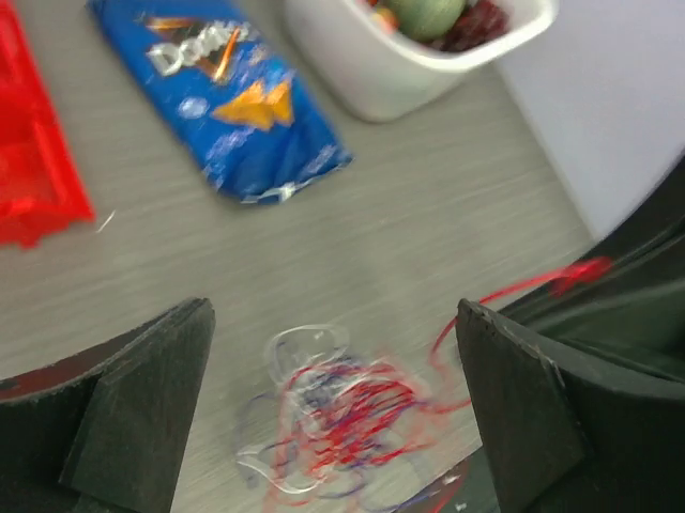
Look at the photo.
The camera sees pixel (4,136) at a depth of 38.1 centimetres.
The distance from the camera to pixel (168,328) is 11.3 centimetres.
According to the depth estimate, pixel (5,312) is 35.3 centimetres from the camera.
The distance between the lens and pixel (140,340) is 10.4 centimetres.
